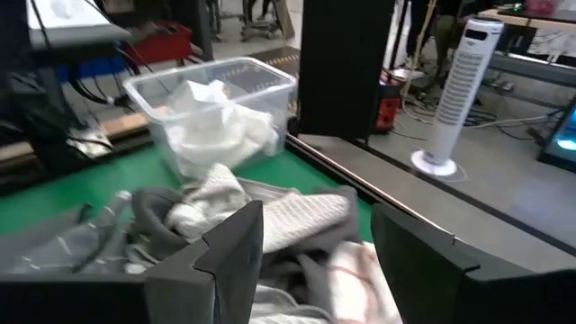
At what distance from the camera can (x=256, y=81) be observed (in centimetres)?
60.7

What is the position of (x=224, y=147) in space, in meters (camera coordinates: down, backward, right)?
(-0.026, -0.492, -0.114)

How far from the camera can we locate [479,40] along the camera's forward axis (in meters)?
1.50

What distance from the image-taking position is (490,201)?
1.75 m

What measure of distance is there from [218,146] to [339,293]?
310 mm

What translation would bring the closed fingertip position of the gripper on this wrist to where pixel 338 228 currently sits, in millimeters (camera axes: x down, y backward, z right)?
(53, -211, 41)

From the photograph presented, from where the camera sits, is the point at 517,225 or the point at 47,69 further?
the point at 517,225

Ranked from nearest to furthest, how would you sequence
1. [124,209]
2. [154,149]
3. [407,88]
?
[124,209], [154,149], [407,88]

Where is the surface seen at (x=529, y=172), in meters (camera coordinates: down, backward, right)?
(0.067, -2.000, 1.651)

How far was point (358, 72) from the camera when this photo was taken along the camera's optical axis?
1.92 m

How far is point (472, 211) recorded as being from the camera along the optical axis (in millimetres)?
1671

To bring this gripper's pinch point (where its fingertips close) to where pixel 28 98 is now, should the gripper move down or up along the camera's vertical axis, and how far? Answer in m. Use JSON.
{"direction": "up", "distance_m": 0.117}

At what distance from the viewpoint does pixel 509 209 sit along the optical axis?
1.70 meters

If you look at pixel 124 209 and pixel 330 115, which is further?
pixel 330 115

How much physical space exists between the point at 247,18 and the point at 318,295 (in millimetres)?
5094

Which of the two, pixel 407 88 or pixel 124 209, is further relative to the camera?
pixel 407 88

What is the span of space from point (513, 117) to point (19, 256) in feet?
10.46

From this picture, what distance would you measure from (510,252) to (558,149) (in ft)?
3.68

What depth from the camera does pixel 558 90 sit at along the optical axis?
2.28 m

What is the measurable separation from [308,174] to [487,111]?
9.459 ft

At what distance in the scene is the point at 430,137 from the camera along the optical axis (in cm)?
193.2

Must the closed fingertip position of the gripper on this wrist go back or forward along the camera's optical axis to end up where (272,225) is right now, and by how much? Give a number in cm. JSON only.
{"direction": "forward", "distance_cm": 19.2}

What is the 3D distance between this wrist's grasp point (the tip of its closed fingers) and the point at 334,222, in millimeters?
216

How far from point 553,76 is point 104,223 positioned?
2.94m

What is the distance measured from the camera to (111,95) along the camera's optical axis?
4.351 feet

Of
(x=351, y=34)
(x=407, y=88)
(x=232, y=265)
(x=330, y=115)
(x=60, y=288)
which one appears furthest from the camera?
(x=407, y=88)

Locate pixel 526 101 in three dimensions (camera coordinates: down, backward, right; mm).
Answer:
(-509, -2383, 1945)
